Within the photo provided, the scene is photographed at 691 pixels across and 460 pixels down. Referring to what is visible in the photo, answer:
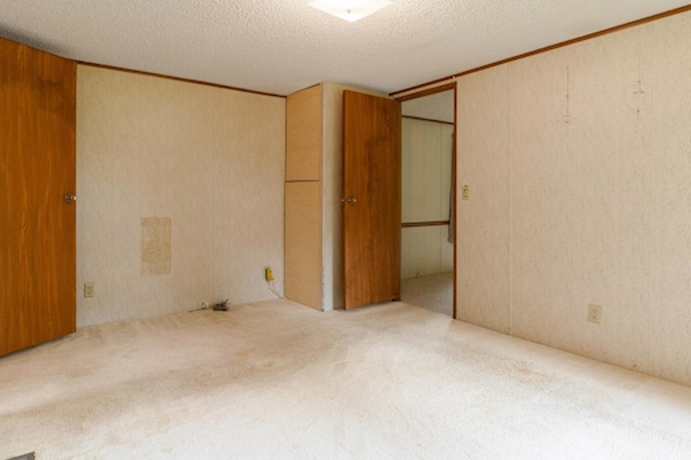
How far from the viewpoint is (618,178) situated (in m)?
2.90

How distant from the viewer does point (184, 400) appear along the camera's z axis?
7.32ft

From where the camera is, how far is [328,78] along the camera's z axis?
4.01 m

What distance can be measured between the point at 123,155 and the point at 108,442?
101 inches

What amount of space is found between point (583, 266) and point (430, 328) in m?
1.21

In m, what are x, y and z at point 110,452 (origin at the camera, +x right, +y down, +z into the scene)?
(-0.97, 0.92, 1.74)

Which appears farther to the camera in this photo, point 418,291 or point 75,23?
point 418,291

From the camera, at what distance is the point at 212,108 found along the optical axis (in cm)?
419

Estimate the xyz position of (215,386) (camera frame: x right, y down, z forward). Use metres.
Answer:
(-0.73, 0.88, 2.42)

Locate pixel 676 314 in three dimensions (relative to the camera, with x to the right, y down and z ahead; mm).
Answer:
(1893, 487, 2663)

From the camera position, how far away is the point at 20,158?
2.78 m

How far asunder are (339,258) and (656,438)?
9.13 feet

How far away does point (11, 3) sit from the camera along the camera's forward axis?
95.4 inches

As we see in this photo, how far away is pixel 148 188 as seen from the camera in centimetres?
383

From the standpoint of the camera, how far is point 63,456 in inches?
67.0

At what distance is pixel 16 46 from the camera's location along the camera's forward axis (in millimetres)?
2763

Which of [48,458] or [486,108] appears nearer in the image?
[48,458]

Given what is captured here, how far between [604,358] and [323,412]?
1965 mm

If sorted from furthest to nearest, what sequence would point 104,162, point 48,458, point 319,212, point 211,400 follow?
1. point 319,212
2. point 104,162
3. point 211,400
4. point 48,458

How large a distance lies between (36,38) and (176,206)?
1.60 m

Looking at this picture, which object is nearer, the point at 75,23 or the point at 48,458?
the point at 48,458

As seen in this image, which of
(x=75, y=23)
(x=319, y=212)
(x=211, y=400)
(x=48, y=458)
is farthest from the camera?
(x=319, y=212)

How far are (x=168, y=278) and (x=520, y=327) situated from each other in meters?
3.00
